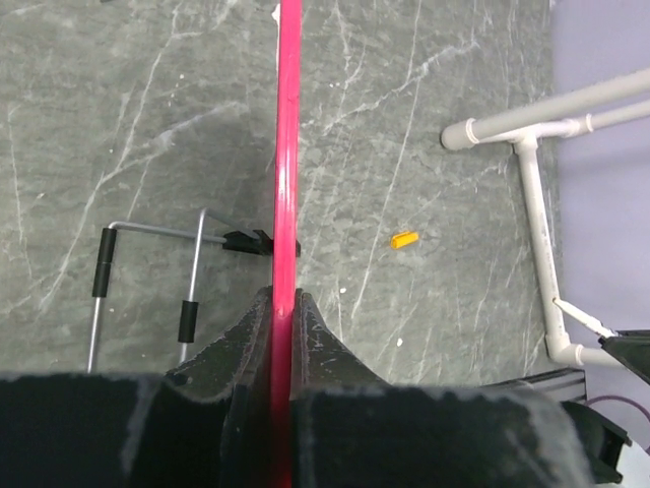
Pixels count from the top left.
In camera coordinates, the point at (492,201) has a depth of 0.67 m.
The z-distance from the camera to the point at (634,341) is 0.34 m.
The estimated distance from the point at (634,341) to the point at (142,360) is 0.38 m.
